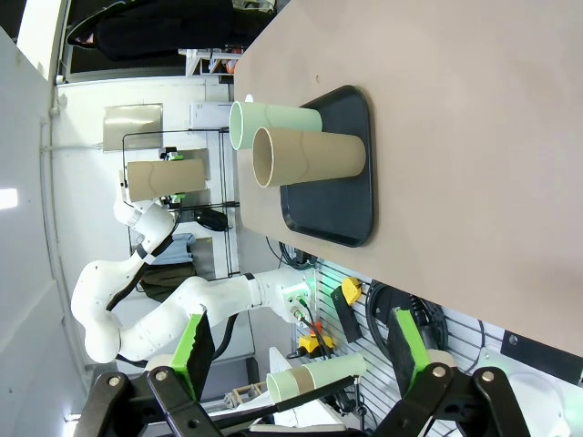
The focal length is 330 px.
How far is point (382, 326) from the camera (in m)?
0.717
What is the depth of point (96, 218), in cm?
380.9
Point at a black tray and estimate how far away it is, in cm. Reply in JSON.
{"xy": [332, 209], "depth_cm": 60.1}
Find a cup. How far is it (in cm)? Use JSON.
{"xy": [248, 117], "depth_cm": 52.2}
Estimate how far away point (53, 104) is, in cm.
329.3
